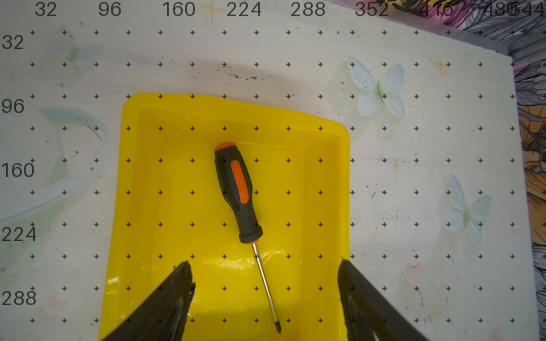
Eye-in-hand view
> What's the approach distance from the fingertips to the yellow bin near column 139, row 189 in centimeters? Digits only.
5.5
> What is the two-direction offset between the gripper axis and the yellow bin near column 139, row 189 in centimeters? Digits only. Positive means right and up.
(-9.0, 1.1)
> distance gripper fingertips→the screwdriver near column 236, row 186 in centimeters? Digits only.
10.3
